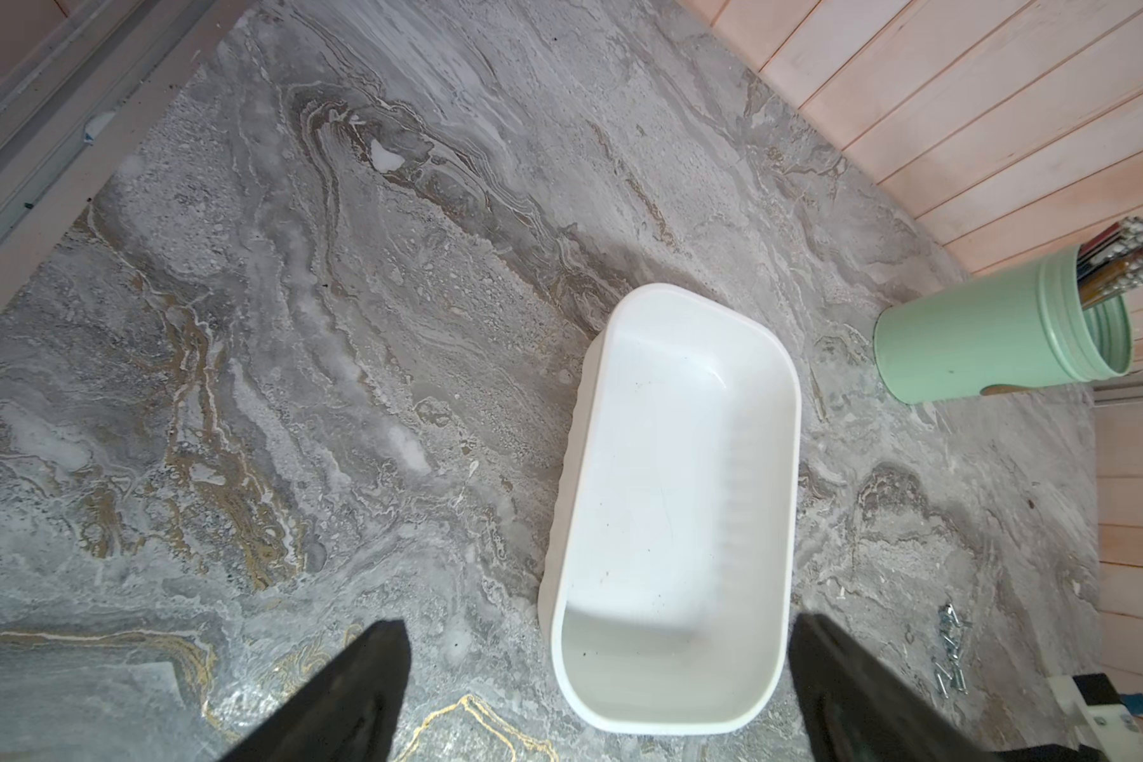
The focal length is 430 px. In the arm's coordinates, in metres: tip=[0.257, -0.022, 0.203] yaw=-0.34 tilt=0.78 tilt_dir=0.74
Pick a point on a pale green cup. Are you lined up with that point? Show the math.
Pale green cup: pixel (1005, 331)
Spot straight below the gripper: (471, 535)
Error right in the picture ≈ 0.407 m
Error up in the picture ≈ 0.142 m
Picture right, in the arm's axes = (cos(yaw), sin(yaw)) = (cos(-0.34), sin(-0.34)) = (0.943, -0.333)
Picture up, in the arm's axes = (-sin(yaw), cos(yaw)) = (0.333, 0.943)
Move = error right * picture right + error up * picture up = 0.407 * (0.943, -0.333) + 0.142 * (0.333, 0.943) = (0.431, -0.002) m
Target = tip + move = (0.257, -0.022) + (0.431, -0.002) = (0.688, -0.024) m
Length of the move = sqrt(0.431^2 + (-0.002)^2) = 0.431 m
Lined up (within 0.02 m)? 0.431 >= 0.02, so no
